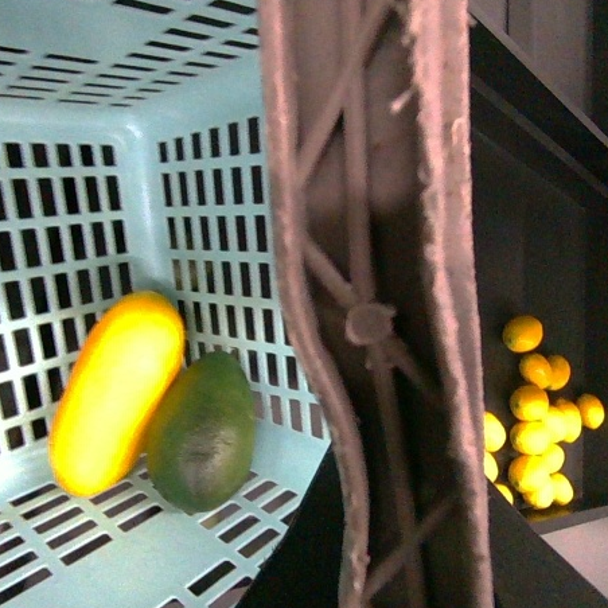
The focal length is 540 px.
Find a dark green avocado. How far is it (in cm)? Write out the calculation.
Location: (203, 431)
Opposite edges: (187, 512), (217, 350)
Span in the image = √((217 − 187)² + (512 − 350)²) = 165 px
Physical span ≈ 9.0 cm
Depth = focal length × physical span ÷ span in the image = 540 × 9.0 ÷ 165 = 29.5 cm
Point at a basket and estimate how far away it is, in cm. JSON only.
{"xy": [19, 222], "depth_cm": 28.1}
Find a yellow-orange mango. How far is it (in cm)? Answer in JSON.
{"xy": [119, 390], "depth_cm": 27.7}
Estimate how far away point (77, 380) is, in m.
0.280
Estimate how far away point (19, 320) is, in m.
0.290
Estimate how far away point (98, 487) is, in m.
0.286
